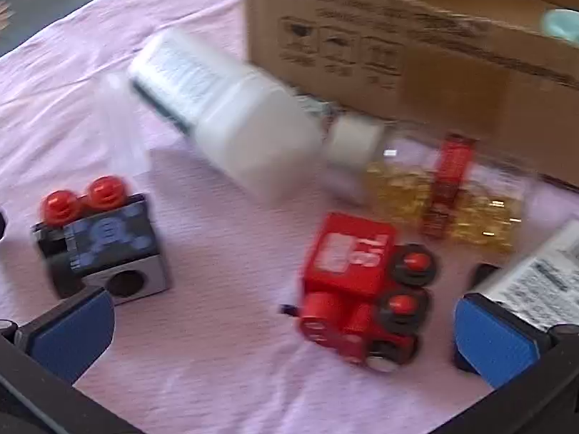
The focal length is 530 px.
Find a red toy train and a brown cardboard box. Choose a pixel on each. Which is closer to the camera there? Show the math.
Red toy train: at (365, 305), depth ≈ 18.3 cm
Brown cardboard box: at (460, 56), depth ≈ 24.5 cm
Compare the depths: 18.3 < 24.5
Closer to the camera: red toy train
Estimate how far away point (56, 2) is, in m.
0.606
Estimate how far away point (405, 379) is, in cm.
18.6
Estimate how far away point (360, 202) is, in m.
0.235
